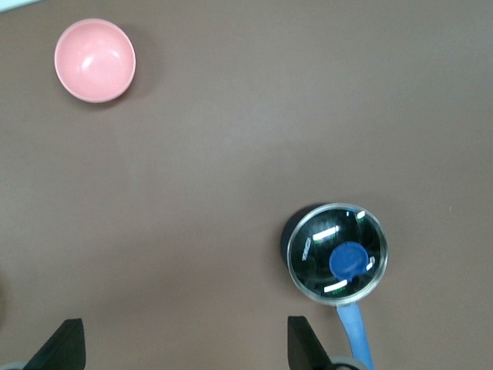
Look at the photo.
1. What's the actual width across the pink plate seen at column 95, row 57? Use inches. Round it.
approx. 5 inches
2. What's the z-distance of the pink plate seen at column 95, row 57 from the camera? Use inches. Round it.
approx. 24 inches
